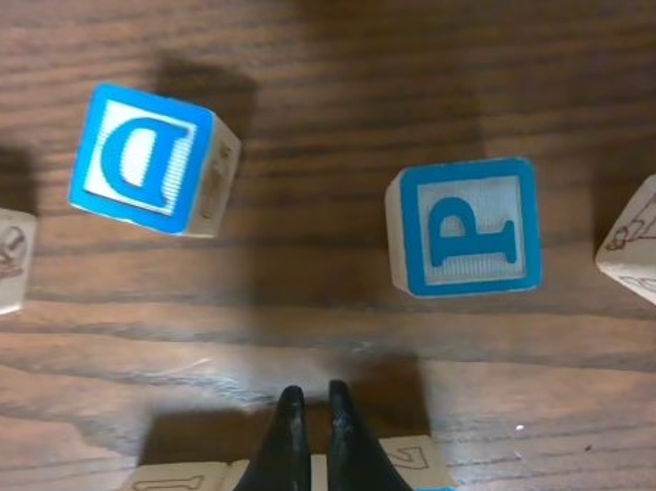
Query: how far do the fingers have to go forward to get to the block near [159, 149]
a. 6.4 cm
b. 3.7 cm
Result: b.
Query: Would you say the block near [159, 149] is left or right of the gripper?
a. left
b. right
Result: a.
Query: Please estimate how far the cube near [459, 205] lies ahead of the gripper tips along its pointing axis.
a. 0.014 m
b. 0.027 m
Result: b.
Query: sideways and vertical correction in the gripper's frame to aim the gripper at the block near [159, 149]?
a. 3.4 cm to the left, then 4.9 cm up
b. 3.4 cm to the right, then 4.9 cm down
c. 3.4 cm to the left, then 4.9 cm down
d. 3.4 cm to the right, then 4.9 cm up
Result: a.
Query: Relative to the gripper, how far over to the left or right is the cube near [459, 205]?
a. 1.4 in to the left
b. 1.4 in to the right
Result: b.
